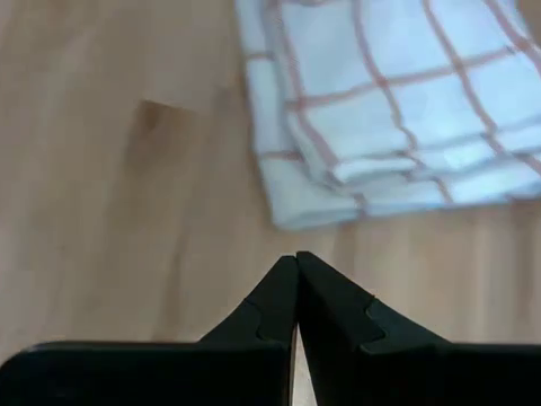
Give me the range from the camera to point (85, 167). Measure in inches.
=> About 8.2 inches.
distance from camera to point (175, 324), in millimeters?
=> About 193 millimeters.
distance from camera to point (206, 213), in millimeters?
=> About 209 millimeters.
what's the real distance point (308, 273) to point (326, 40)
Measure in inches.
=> About 7.6 inches.
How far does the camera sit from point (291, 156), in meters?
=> About 0.223 meters.
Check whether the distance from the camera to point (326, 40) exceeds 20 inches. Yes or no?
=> No.
